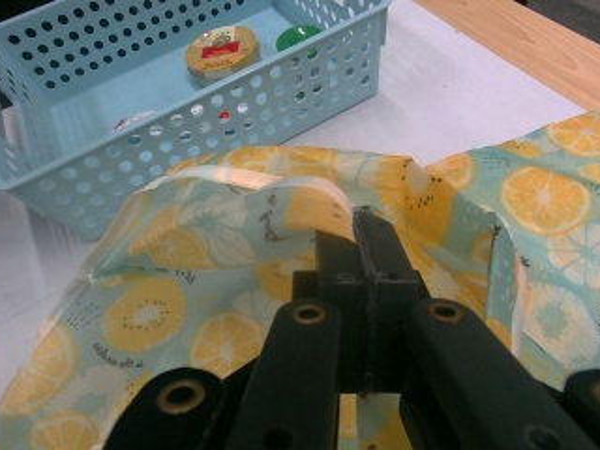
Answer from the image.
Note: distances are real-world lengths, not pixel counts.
The estimated distance from the spot at (381, 295) to the spot at (169, 66) is 407 mm.
Relative to the camera, the spot at (381, 295) sits at a depth of 81 mm.
The range offset of the spot at (23, 306) beyond the spot at (597, 240) is 55 mm.
Measured from the camera, the farther of the spot at (578, 360) and the spot at (510, 96) is the spot at (510, 96).
